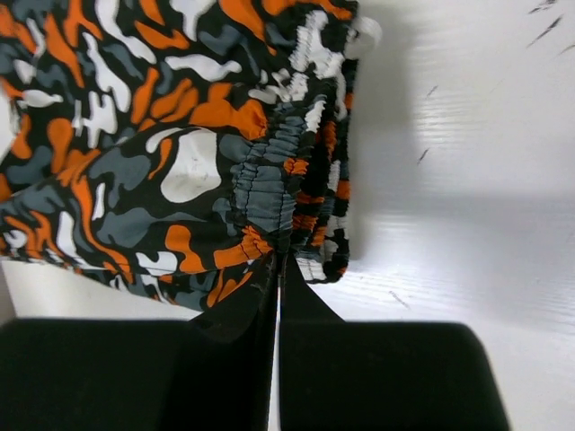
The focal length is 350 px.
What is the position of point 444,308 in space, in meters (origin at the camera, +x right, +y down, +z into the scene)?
(0.095, 0.060, 0.218)

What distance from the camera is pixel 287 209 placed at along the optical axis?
0.15 metres

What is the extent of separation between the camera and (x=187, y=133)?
0.703 feet

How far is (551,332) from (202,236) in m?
0.20

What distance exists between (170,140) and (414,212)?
0.517 feet

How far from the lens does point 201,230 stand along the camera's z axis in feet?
0.63

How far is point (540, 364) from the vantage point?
197 millimetres

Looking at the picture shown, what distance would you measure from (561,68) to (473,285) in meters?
0.12

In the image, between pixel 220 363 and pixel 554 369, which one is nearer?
pixel 220 363

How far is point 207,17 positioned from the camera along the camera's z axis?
0.22 meters

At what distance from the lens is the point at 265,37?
210mm

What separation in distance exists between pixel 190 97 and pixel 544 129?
0.21 m

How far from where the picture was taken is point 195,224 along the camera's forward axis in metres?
0.20

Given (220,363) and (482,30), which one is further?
(482,30)

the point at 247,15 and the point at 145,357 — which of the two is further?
the point at 247,15

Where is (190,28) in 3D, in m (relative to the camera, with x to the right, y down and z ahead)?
(-0.070, -0.125, 0.233)

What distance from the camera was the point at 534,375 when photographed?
20.0cm
